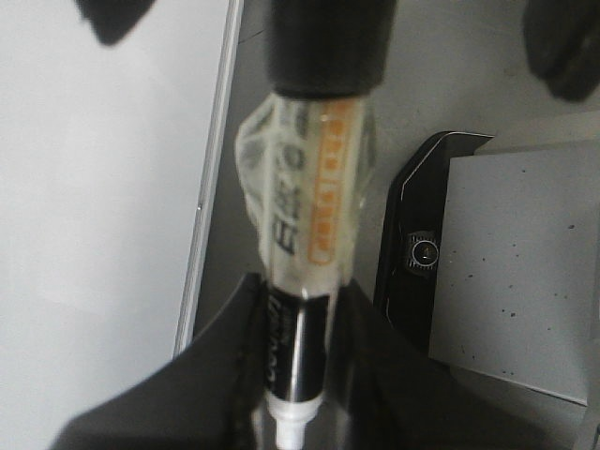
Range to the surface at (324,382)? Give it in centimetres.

10.5 centimetres.

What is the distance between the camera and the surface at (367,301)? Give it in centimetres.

10.1 centimetres from the camera.

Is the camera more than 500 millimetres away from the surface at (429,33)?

yes

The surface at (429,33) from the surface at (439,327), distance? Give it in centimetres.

~69.8 centimetres

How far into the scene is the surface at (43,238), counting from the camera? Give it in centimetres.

29.6 centimetres.

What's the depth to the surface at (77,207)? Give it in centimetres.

Roughly 31.3 centimetres from the viewpoint.

